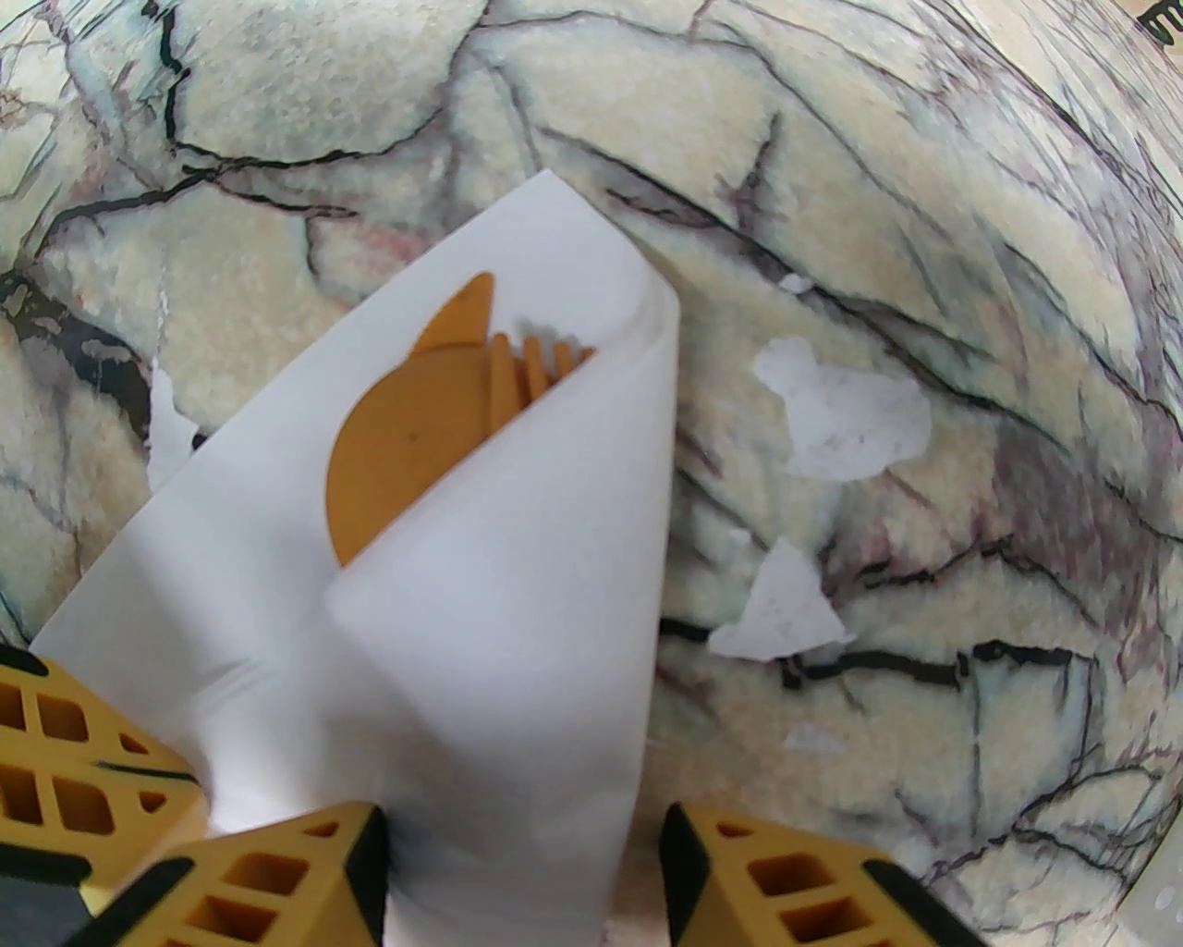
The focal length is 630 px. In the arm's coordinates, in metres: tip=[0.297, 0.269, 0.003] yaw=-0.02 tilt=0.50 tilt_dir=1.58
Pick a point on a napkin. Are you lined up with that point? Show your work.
Napkin: at (462, 679)
Where the gripper would land: (547, 787)
Gap right in the picture ≈ -0.012 m
Gap up in the picture ≈ 0.019 m
Picture right, in the arm's axes = (cos(yaw), sin(yaw)) = (cos(-0.02), sin(-0.02)) = (1.000, -0.020)
Picture up, in the arm's axes = (-sin(yaw), cos(yaw)) = (0.020, 1.000)
Move = gap right × picture right + gap up × picture up = -0.012 × (1.000, -0.020) + 0.019 × (0.020, 1.000) = (-0.012, 0.019) m
New position = tip + move = (0.297, 0.269) + (-0.012, 0.019) = (0.285, 0.288) m
Distance to move = √((-0.012)² + 0.019²) = 0.022 m
Lined up (within 0.02 m)? 0.022 ≥ 0.02, so no
